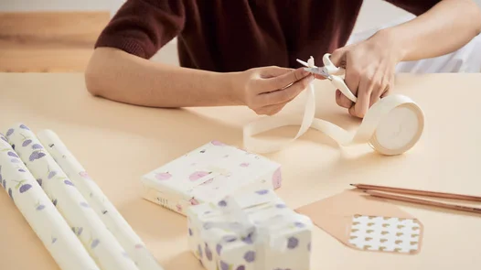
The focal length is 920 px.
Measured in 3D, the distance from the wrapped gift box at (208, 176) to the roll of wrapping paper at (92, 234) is 0.19 m.
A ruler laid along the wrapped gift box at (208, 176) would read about 0.18 m.
